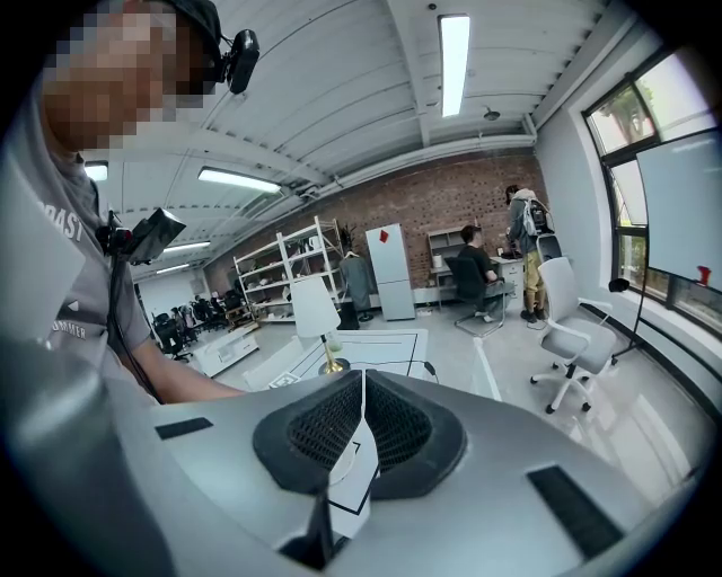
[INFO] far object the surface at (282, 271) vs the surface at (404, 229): The surface at (282, 271).
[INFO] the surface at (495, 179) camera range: 2.02 m.
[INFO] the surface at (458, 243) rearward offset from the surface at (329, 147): 0.44 m.
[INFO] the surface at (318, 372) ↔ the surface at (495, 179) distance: 3.41 m.
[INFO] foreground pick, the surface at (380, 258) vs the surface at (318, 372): The surface at (318, 372).
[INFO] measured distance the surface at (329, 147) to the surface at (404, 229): 1.79 m.
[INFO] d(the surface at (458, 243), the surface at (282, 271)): 3.85 m.
